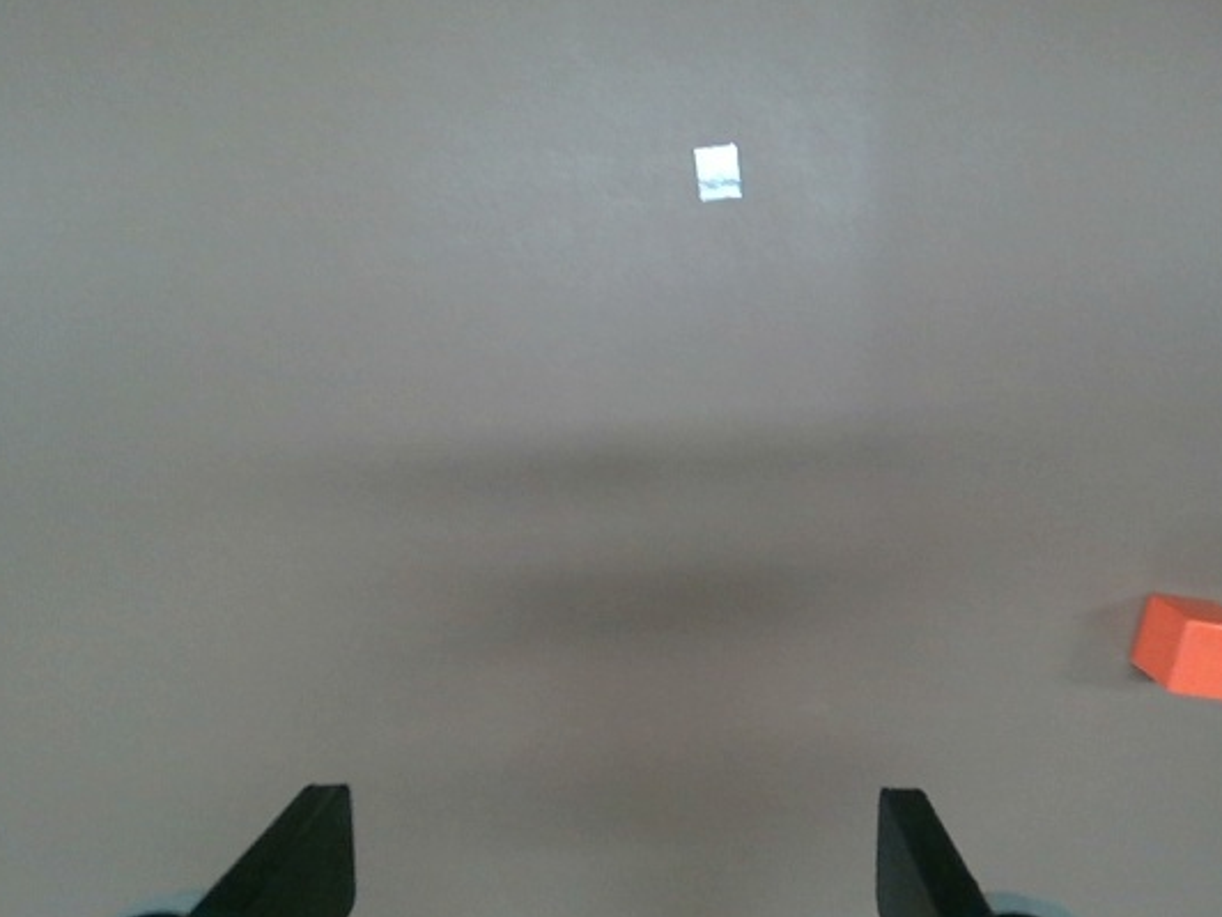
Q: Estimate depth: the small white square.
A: 52.2 cm
